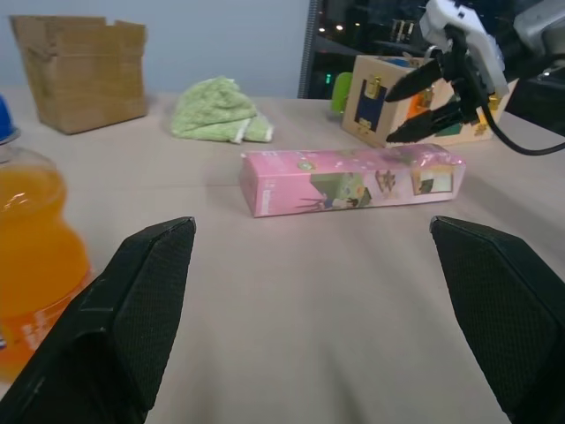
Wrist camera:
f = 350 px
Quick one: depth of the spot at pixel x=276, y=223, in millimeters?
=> 347mm
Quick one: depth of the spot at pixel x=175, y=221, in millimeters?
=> 93mm
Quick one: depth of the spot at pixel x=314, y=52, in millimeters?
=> 869mm
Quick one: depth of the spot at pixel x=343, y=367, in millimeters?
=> 214mm
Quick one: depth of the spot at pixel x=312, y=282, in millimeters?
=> 278mm
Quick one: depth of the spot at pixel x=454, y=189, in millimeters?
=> 421mm
